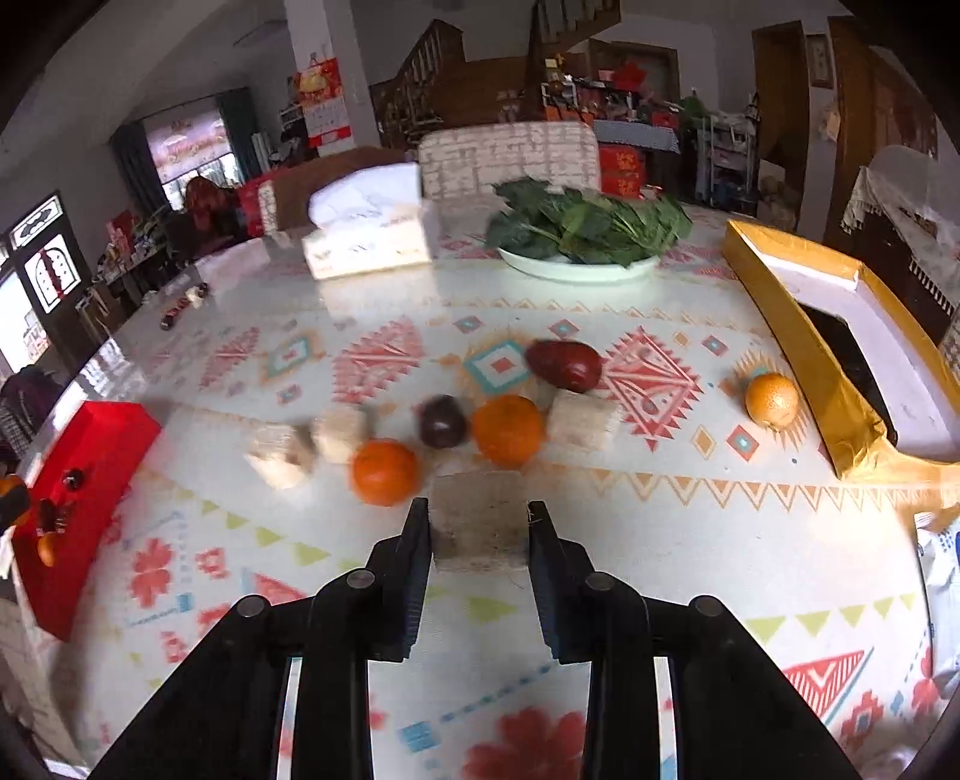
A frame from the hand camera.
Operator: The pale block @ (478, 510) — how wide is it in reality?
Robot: 3.0 cm
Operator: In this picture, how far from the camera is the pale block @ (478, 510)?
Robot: 10.9 cm
